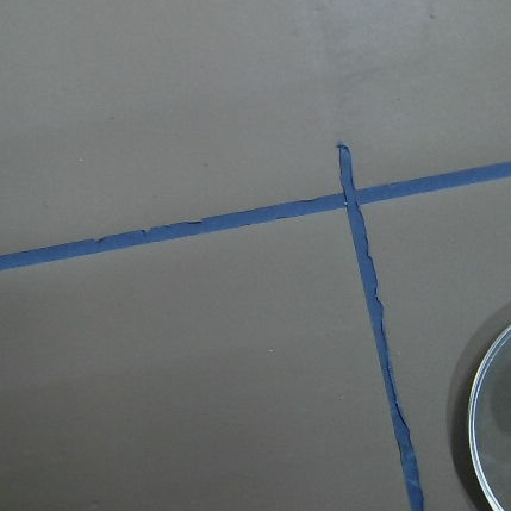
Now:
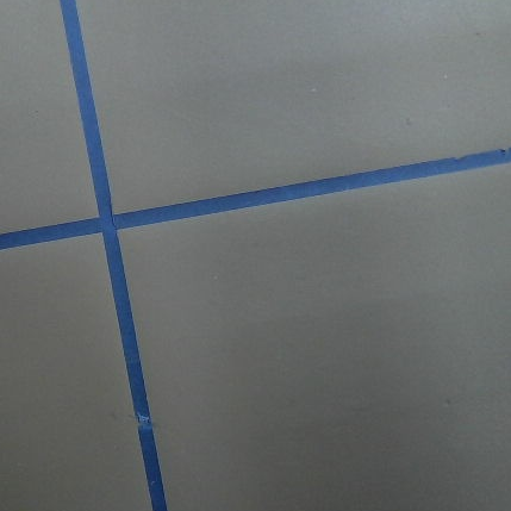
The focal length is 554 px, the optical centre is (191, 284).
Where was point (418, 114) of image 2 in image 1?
[55, 197]
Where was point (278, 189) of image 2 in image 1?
out of view
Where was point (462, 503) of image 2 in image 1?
out of view
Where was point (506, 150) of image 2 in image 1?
[148, 230]
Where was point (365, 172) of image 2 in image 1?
[0, 255]
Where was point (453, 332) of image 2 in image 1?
[98, 424]
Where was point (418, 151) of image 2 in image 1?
[55, 234]
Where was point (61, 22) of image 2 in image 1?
out of view
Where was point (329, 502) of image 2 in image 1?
out of view
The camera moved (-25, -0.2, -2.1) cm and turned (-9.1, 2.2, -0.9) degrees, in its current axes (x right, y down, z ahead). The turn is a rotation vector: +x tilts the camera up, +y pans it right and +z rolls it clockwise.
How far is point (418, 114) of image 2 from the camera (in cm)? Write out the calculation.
Same point in image 1: (55, 197)
Lens distortion: small
With the camera's turn undone = (55, 197) rotated by (9.1, -2.2, 0.9) degrees = (28, 100)
Disparity in x = 28 - 418 = -390 px
Pixels from centre = 28 - 191 = -163 px
Depth = (focal length * move right - pixels from centre * move ahead) / disparity = (554 * (-25) - (-163) * (-2.1)) / (-390) = (-13850 - 342.3) / (-390) = -14192.3 / (-390) = 36.4 cm
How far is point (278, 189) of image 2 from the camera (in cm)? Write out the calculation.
Same point in image 1: out of view, so can't triangulate
Estimated depth: about 36.5 cm
